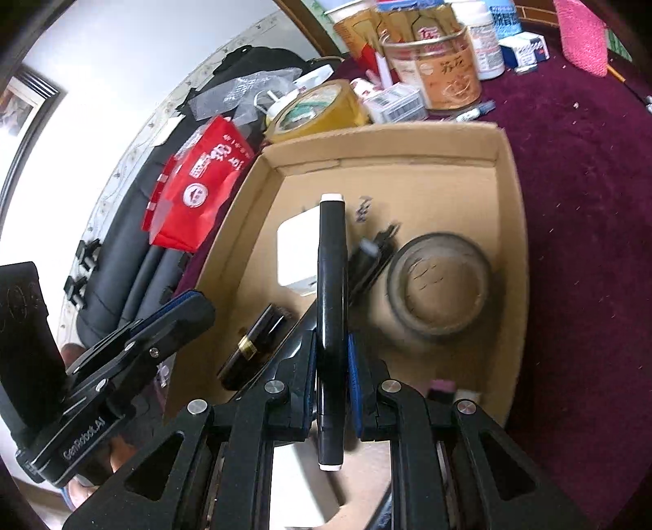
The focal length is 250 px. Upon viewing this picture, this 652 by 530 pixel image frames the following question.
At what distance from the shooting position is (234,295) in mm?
208

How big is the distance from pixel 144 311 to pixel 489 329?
1192 millimetres

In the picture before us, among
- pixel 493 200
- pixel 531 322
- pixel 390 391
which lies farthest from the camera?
pixel 493 200

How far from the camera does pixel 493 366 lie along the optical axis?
0.314ft

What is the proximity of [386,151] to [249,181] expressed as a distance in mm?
122

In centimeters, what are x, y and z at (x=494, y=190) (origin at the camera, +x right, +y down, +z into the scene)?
(11.1, -5.7, 13.4)

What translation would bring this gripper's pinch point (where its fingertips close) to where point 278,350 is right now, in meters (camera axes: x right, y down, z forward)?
(-0.031, 0.008, 0.016)

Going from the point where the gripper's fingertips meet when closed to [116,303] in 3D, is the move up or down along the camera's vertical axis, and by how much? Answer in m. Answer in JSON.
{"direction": "down", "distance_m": 0.086}

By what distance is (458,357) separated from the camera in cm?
11.4

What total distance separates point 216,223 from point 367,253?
24.4 cm

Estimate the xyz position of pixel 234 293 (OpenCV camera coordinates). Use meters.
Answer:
(-0.081, 0.015, 0.208)

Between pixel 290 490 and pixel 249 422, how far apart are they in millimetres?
85

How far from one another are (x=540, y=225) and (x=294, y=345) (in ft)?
0.56

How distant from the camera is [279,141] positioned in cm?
22.1

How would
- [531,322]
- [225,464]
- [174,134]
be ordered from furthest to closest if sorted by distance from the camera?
[174,134], [531,322], [225,464]

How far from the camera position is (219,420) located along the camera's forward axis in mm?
66

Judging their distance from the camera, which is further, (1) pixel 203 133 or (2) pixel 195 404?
(1) pixel 203 133

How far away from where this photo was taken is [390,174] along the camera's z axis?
0.18 m

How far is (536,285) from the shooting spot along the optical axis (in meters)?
0.11

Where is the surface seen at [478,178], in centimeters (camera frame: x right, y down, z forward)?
(10.5, -6.8, 14.2)

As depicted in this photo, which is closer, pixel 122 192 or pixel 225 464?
pixel 225 464

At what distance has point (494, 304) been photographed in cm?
11.4

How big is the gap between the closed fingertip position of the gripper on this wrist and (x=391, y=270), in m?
0.05

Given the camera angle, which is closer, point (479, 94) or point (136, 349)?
point (136, 349)

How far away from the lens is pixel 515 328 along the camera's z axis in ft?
0.27

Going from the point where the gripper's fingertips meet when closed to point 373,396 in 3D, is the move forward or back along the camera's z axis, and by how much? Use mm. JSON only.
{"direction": "back", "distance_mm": 52}

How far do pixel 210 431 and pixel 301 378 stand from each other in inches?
1.51
